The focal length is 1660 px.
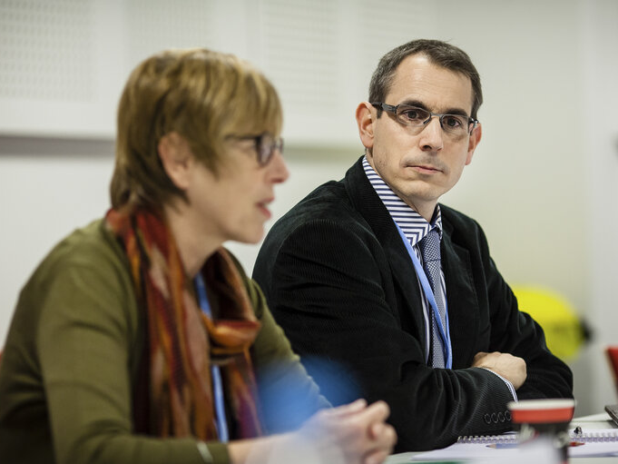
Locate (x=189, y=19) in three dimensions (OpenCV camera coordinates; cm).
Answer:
(-62, -110, 862)

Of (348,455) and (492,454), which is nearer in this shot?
(348,455)

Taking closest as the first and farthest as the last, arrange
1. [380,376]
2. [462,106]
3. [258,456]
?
[258,456], [380,376], [462,106]

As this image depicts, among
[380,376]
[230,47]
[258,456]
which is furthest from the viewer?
[230,47]

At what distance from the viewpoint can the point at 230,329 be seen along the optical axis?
9.23ft

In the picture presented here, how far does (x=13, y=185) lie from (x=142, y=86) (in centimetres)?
503

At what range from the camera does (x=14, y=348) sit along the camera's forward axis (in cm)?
261

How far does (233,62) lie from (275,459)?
73 cm

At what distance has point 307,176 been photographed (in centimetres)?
955

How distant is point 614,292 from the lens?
35.8 feet

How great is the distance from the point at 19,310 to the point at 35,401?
0.15m

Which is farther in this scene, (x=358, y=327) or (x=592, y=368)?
(x=592, y=368)

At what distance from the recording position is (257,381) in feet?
10.2

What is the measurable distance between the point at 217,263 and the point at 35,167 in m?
4.84

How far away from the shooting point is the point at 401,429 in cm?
376

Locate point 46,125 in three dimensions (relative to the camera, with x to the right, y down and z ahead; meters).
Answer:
(-1.21, -0.49, 7.67)

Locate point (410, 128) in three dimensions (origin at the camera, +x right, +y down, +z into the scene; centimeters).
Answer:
(29, -29, 470)

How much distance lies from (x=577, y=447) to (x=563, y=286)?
7457 millimetres

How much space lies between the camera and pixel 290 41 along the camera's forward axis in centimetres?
934

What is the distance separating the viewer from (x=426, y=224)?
15.3 ft

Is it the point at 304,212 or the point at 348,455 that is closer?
the point at 348,455

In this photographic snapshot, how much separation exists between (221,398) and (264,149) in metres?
0.44

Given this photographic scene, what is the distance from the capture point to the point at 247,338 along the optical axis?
113 inches
